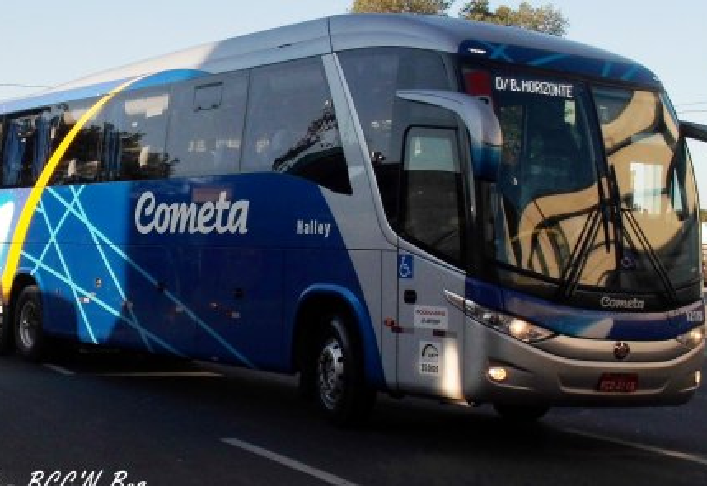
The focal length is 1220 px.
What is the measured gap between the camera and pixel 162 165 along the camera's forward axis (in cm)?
1298

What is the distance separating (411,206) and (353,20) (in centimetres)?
192

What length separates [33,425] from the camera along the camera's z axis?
33.4 feet

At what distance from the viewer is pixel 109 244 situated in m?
13.8

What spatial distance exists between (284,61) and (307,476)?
4434 mm

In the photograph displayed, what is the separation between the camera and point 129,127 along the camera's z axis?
13.7 meters

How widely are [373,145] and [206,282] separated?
9.64ft

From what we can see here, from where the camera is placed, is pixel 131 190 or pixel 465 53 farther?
pixel 131 190

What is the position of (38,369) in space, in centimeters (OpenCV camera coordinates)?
(-376, 152, 1456)

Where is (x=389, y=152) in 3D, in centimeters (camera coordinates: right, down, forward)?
(29, -73, 991)

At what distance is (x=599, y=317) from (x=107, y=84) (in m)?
7.44

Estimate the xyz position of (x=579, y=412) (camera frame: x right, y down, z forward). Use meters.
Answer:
(2.25, 1.69, 12.38)

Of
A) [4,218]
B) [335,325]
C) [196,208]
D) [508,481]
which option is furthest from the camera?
[4,218]

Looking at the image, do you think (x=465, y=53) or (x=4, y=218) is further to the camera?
(x=4, y=218)

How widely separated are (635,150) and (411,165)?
1.80 m

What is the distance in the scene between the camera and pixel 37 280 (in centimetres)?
1531

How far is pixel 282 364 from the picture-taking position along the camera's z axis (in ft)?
36.4

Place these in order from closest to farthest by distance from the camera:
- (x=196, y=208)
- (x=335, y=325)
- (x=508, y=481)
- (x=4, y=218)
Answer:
1. (x=508, y=481)
2. (x=335, y=325)
3. (x=196, y=208)
4. (x=4, y=218)

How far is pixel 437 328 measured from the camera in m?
9.39

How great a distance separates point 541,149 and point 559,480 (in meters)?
2.50

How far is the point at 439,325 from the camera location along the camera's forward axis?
937cm

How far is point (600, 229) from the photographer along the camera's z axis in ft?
30.8

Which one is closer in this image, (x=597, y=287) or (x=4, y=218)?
(x=597, y=287)
